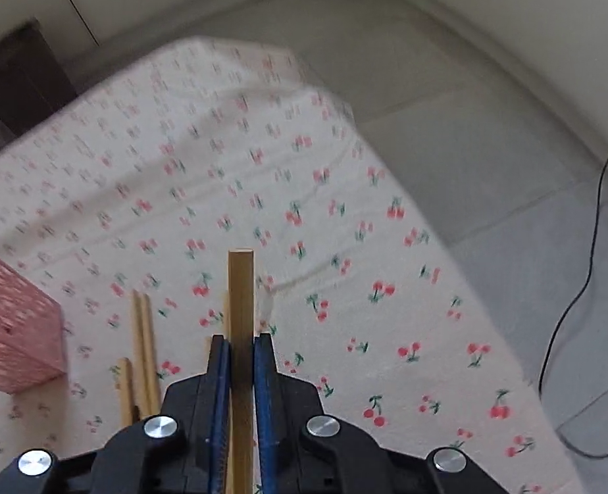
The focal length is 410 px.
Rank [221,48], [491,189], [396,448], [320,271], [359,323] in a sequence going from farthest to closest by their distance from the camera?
[491,189], [221,48], [320,271], [359,323], [396,448]

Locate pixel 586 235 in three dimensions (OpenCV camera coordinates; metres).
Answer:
(0.438, -0.018, 0.512)

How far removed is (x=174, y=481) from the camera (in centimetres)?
6.5

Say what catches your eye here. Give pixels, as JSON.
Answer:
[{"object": "pale bamboo chopstick", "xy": [241, 408]}]

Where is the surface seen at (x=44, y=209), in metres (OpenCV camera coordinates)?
(-0.264, -0.040, 0.354)

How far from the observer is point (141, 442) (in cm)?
6.8

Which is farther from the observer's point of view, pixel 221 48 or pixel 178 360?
pixel 221 48

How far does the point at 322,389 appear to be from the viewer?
232 millimetres

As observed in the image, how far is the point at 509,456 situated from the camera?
18.8 centimetres

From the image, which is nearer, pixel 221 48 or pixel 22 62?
pixel 221 48

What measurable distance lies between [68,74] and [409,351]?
1245 mm

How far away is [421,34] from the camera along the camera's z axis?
837mm

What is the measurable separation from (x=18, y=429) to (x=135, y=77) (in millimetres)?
429

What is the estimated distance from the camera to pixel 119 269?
30.6cm

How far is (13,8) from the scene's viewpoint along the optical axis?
0.756 m

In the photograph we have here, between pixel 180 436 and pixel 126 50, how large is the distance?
4.141 ft

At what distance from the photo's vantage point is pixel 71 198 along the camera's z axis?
35.2cm

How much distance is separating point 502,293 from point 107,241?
478mm
